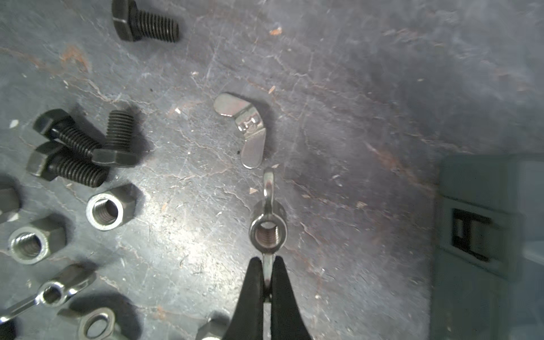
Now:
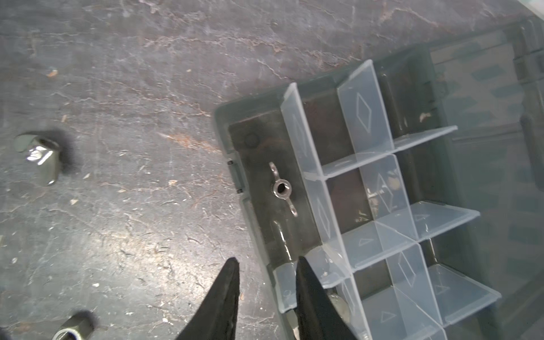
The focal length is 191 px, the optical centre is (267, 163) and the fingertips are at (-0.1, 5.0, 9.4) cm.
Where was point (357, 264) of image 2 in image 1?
out of view
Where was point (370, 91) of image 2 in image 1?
out of view
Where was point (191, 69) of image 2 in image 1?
[424, 79]
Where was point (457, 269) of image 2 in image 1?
out of view
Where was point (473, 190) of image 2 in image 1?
out of view
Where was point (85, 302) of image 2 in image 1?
[231, 307]
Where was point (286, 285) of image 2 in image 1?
out of view
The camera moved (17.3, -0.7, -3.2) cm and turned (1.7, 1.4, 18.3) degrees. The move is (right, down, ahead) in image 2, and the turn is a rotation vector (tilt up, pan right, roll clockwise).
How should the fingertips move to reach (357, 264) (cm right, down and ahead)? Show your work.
Match in image 1: out of view, so can't triangulate
Depth ≈ 15.2 cm
Right of the camera ≈ 7.2 cm
Down from the camera ≈ 7.6 cm
Offset = (right, down, depth) - fingertips = (7.2, 7.6, 15.2) - (-0.1, 5.0, 9.4) = (7.3, 2.6, 5.8) cm
Between the fingers? no
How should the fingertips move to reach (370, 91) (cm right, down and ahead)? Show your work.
Match in image 1: out of view, so can't triangulate
Depth ≈ 15.9 cm
Right of the camera ≈ 8.6 cm
Down from the camera ≈ -5.6 cm
Offset = (right, down, depth) - fingertips = (8.6, -5.6, 15.9) - (-0.1, 5.0, 9.4) = (8.7, -10.6, 6.5) cm
Between the fingers? no
